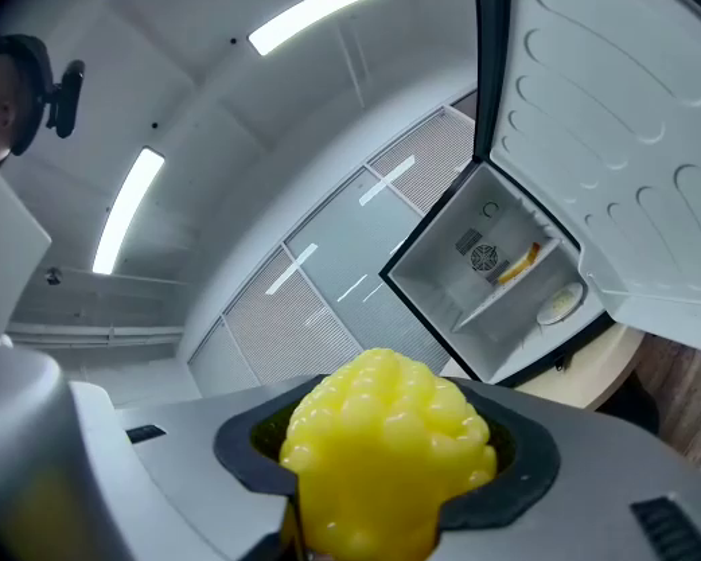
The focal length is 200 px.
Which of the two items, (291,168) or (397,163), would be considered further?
(291,168)

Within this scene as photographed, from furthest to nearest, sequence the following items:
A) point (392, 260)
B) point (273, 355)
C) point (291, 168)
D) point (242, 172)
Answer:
point (242, 172)
point (291, 168)
point (273, 355)
point (392, 260)

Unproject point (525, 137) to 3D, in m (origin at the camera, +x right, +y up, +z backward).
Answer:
(0.232, 0.200, -0.181)

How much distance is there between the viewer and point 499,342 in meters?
0.525

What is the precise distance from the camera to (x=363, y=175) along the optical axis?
1.781 meters

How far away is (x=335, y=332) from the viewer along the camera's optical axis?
1650 mm

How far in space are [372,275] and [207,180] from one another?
7.715 ft

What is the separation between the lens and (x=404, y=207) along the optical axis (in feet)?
5.244

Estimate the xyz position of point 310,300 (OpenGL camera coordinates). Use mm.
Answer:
(-354, -175, -1776)

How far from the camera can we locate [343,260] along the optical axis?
67.83 inches

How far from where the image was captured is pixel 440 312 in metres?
0.538

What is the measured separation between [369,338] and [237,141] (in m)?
2.586

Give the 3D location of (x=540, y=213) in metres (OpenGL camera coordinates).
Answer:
(0.372, 0.137, -0.289)

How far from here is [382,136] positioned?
1756 mm

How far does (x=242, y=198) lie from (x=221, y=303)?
1265mm

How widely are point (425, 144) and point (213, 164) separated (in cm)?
238.5

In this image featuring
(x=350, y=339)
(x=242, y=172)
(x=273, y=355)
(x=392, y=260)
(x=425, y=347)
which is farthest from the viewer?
(x=242, y=172)

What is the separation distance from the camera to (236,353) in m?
2.039

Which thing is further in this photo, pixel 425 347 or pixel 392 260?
pixel 425 347

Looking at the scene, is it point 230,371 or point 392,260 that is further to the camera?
point 230,371

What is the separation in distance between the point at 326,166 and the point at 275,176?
655 millimetres

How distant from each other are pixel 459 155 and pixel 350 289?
5.025 ft

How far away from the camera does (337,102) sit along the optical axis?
2.014 metres
